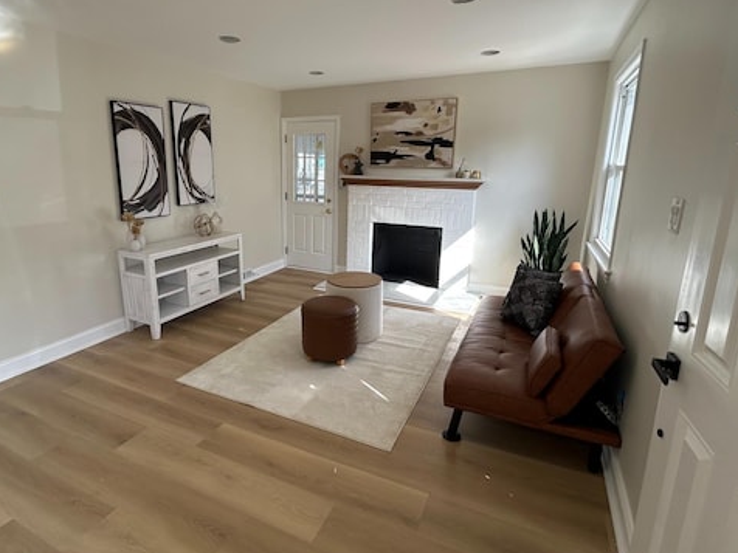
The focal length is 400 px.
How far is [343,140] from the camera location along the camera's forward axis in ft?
16.4

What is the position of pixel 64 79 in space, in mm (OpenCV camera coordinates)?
(-2336, -1506, 2729)

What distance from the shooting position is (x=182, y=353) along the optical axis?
3.14 meters

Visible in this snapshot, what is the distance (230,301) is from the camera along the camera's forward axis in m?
4.35

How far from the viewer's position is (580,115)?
412 cm

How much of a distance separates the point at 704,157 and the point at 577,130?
3224mm

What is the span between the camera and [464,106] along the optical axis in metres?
4.42

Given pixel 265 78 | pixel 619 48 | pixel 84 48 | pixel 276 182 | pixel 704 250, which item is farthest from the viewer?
pixel 276 182

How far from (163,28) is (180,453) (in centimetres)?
291

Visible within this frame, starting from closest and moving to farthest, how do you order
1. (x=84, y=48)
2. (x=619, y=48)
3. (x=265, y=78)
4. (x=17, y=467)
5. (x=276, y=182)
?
(x=17, y=467) → (x=84, y=48) → (x=619, y=48) → (x=265, y=78) → (x=276, y=182)

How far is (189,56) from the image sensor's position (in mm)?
3469

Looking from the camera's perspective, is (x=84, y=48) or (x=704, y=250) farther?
(x=84, y=48)

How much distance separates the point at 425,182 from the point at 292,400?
300 cm

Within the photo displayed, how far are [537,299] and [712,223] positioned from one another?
1823mm

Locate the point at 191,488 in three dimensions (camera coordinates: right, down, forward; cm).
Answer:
(-86, 101, 189)

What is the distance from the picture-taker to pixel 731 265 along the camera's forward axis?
3.35ft

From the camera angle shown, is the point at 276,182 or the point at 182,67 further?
the point at 276,182

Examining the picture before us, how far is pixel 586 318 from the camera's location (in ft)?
7.06

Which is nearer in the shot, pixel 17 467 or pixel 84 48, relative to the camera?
pixel 17 467

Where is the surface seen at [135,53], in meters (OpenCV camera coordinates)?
(-2.07, -1.97, 3.20)

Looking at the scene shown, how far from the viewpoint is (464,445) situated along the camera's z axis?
2333mm

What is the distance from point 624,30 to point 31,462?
15.3 feet

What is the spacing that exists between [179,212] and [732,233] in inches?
161
